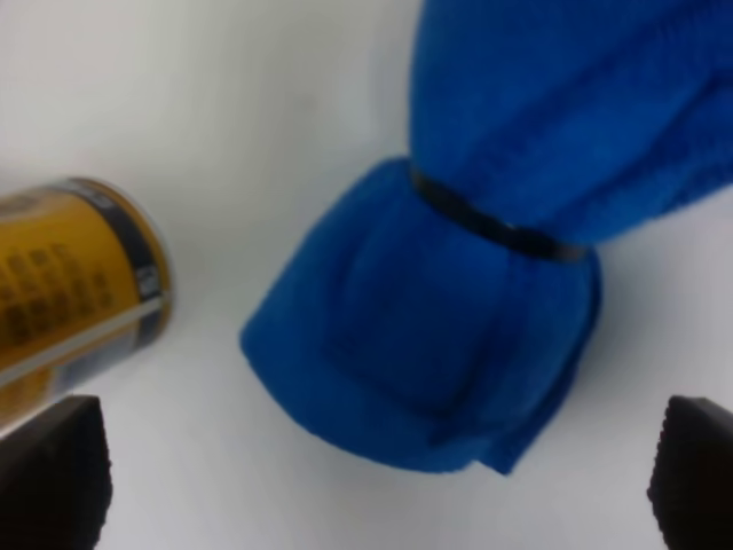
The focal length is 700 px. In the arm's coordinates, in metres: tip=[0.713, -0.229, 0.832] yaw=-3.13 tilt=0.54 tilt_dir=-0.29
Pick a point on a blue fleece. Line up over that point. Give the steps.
Blue fleece: at (420, 344)
Going straight down, the gripper lands at: (461, 376)
Error right in the picture: about -0.009 m
Error up in the picture: about 0.006 m
Picture right, in the arm's axes = (cos(yaw), sin(yaw)) = (cos(-3.13), sin(-3.13)) = (-1.000, -0.012)
Picture up, in the arm's axes = (-sin(yaw), cos(yaw)) = (0.012, -1.000)
Move = error right * picture right + error up * picture up = -0.009 * (-1.000, -0.012) + 0.006 * (0.012, -1.000) = (0.009, -0.006) m
New position = tip + move = (0.713, -0.229) + (0.009, -0.006) = (0.722, -0.235) m
Distance to move = sqrt(0.009^2 + (-0.006)^2) = 0.011 m
Lined up already (within 0.02 m)? 0.011 < 0.02, so yes
